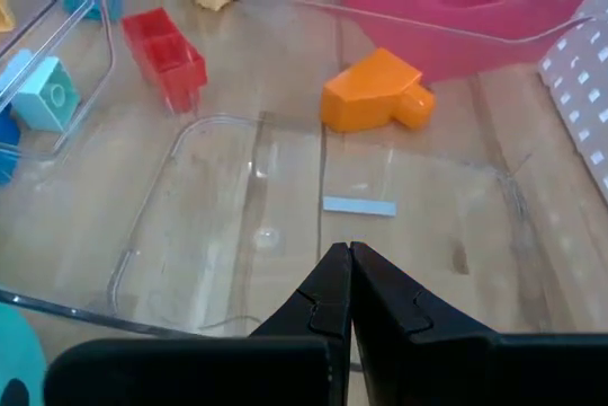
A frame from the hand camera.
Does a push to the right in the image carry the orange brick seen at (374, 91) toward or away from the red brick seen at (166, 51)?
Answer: away from
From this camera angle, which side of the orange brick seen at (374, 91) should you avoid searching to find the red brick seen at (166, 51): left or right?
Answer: right
